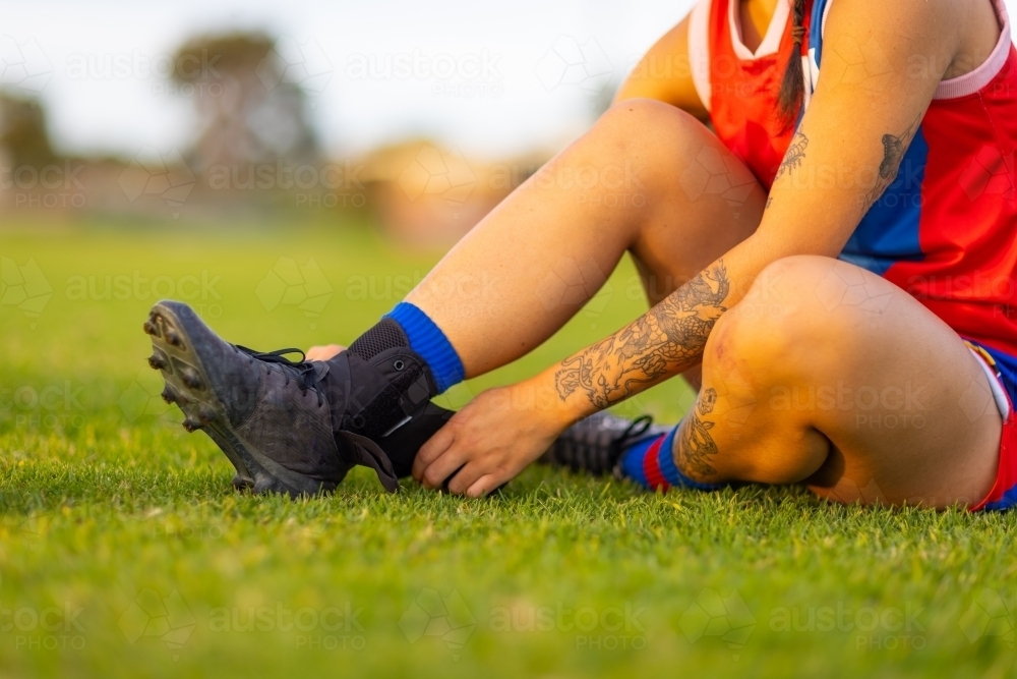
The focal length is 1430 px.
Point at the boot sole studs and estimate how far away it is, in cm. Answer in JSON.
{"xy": [214, 410], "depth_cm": 120.0}
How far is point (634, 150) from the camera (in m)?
1.398
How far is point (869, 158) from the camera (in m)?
1.237
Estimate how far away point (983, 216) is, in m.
1.324
